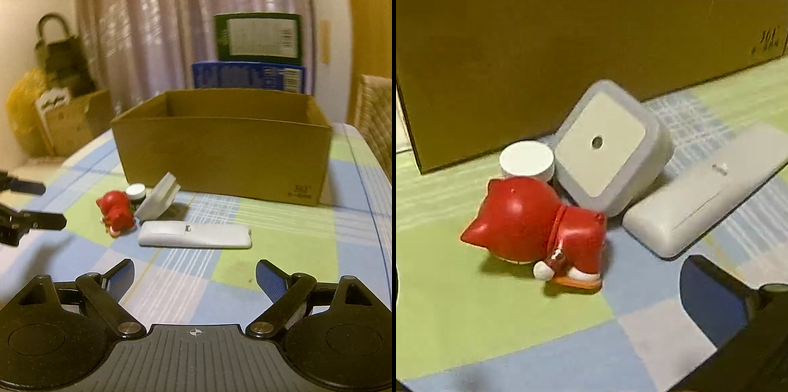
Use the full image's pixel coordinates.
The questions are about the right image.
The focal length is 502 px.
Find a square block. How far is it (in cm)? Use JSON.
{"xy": [609, 150], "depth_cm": 27.1}
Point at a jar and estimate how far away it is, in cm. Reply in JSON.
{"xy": [528, 161], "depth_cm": 28.0}
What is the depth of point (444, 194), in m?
0.307
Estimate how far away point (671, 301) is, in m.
0.237
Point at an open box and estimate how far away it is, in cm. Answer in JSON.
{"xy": [586, 28], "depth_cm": 30.5}
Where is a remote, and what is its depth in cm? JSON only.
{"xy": [712, 197], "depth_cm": 27.0}
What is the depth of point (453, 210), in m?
0.296
